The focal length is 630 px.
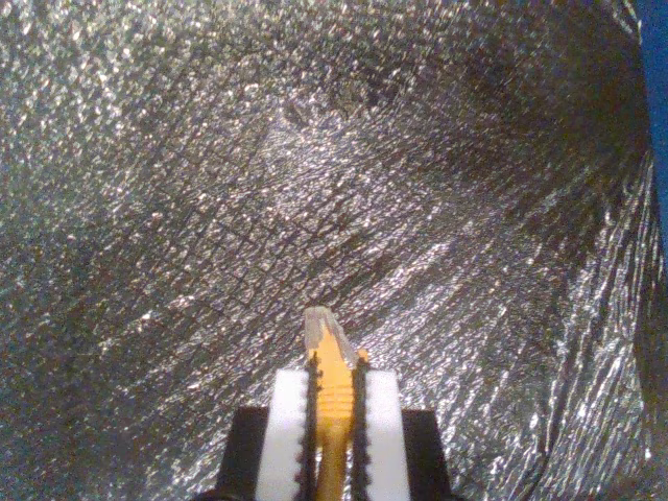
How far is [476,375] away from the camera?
0.308 metres

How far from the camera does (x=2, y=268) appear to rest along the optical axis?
0.916 ft

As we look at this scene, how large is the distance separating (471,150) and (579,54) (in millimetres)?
69

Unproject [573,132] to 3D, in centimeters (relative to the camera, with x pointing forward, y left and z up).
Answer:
(30.8, -11.2, 5.6)

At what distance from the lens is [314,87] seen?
0.948ft

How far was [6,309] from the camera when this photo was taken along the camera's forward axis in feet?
0.923

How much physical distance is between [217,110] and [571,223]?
17.7 centimetres

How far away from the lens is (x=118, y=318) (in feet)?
0.943

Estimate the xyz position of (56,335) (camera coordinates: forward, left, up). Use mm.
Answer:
(285, 127, -39)

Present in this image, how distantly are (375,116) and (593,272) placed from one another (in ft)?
0.434

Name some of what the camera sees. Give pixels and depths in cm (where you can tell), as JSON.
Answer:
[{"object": "yellow-orange cable", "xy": [331, 401]}, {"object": "black bubble-wrap mat", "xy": [313, 177], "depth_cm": 29.3}]

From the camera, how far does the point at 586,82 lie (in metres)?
0.307

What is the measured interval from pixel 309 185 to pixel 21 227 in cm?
12.7

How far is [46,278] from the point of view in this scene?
282 mm

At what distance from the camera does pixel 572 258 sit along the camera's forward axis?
313mm
